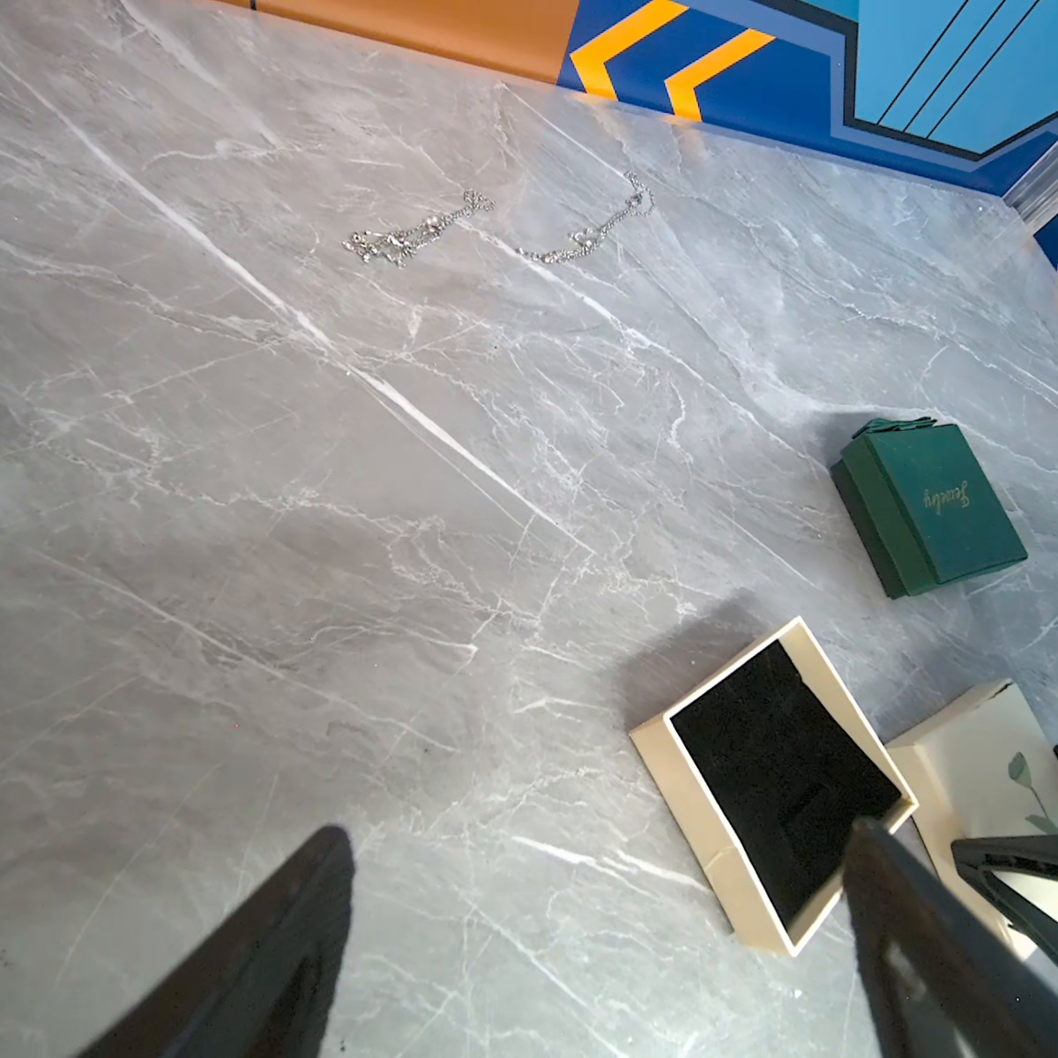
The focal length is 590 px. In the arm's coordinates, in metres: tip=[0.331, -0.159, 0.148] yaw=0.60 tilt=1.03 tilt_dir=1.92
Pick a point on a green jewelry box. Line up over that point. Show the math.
Green jewelry box: at (930, 519)
Where the gripper would land: (455, 866)
Error right in the picture ~ 0.228 m
Error up in the picture ~ 0.153 m
Picture right, in the arm's axes = (cos(yaw), sin(yaw)) = (cos(0.60), sin(0.60)) = (0.825, 0.565)
Picture up, in the arm's axes = (-sin(yaw), cos(yaw)) = (-0.565, 0.825)
Move = error right * picture right + error up * picture up = 0.228 * (0.825, 0.565) + 0.153 * (-0.565, 0.825) = (0.102, 0.255) m
Target = tip + move = (0.331, -0.159) + (0.102, 0.255) = (0.433, 0.096) m
Length of the move = sqrt(0.102**2 + 0.255**2) = 0.275 m
Lined up already (within 0.02 m)? 0.275 >= 0.02, so no
